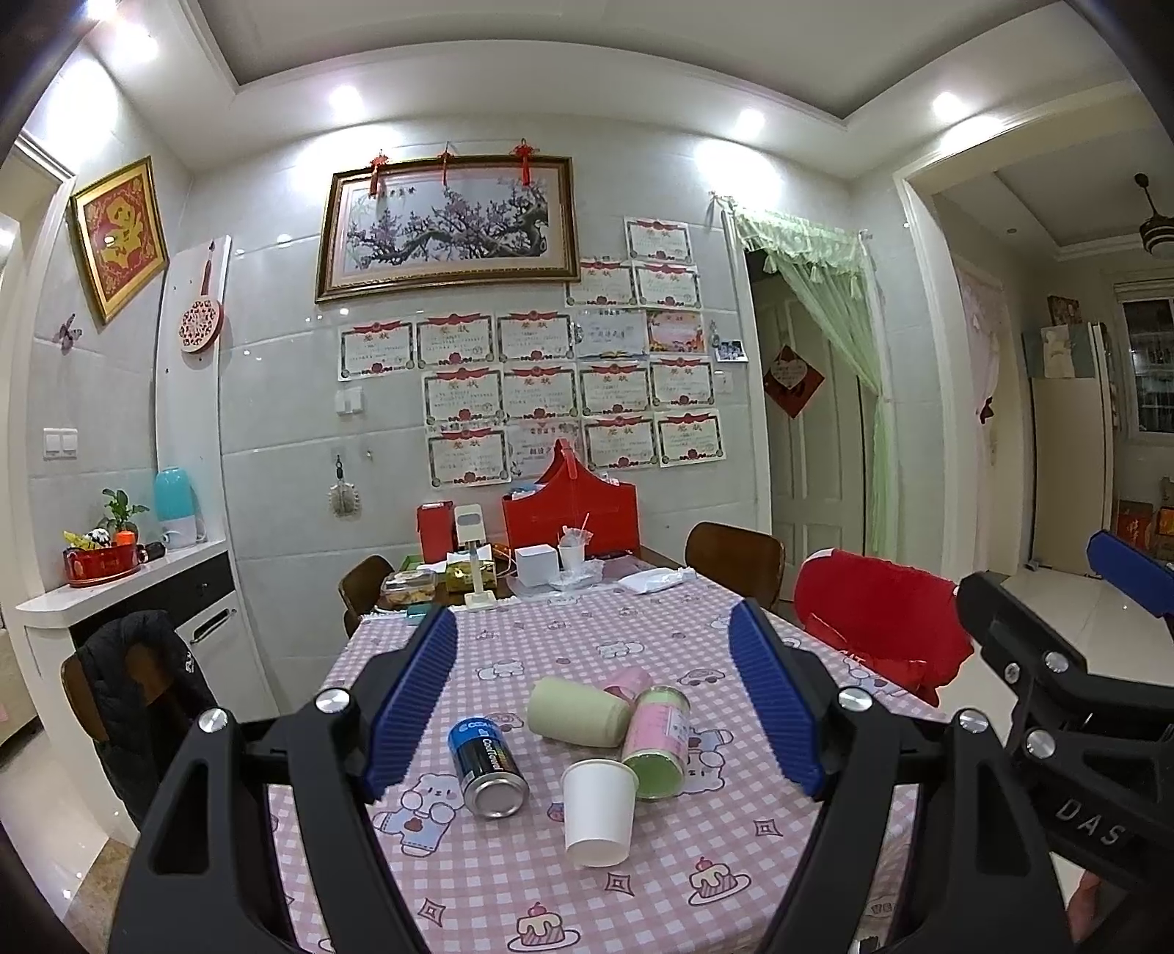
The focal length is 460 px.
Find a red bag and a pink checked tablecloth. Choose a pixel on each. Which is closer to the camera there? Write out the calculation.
Red bag: pixel (571, 514), depth ~ 139.1 cm
Pink checked tablecloth: pixel (514, 867), depth ~ 29.8 cm
Depths: 29.8 < 139.1
Answer: pink checked tablecloth
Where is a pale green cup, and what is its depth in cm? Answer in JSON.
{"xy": [578, 712], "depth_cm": 47.4}
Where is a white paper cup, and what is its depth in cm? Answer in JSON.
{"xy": [600, 812], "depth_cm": 31.5}
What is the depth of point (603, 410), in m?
1.623
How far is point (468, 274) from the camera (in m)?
1.448
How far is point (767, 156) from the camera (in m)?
1.773
